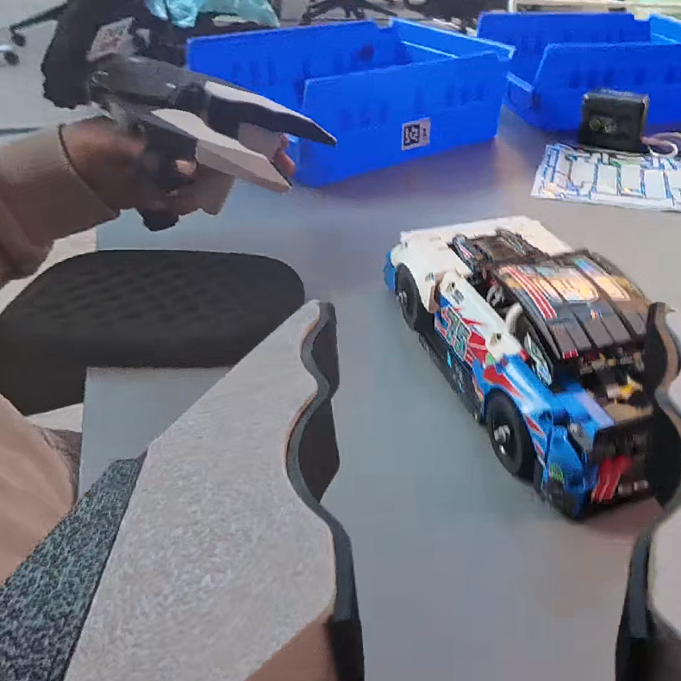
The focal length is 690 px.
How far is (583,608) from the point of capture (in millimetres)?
280

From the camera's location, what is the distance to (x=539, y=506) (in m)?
0.33

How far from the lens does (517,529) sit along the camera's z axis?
0.32m

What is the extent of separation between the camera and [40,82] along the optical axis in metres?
3.79
